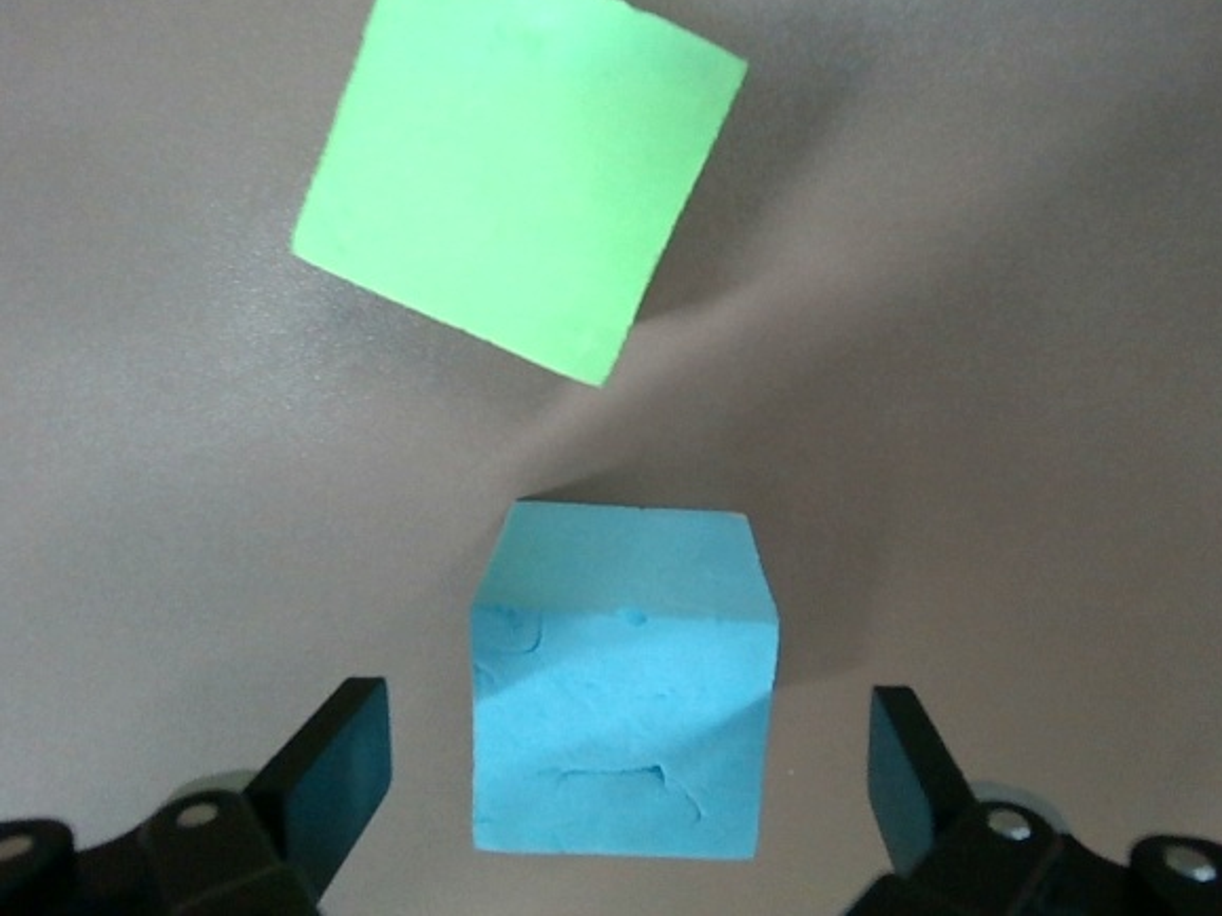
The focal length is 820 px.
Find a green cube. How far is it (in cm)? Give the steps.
Pixel: (520, 165)
Endpoints: (348, 76), (675, 224)
Span in pixels = sqrt((675 - 348)^2 + (224 - 76)^2) = 359 px
Physical span: about 5.8 cm
Distance = focal length * physical span / span in pixels = 820 * 5.8 / 359 = 13.2 cm
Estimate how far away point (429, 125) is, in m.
0.134
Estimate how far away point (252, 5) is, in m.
0.182
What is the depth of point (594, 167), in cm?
13.6
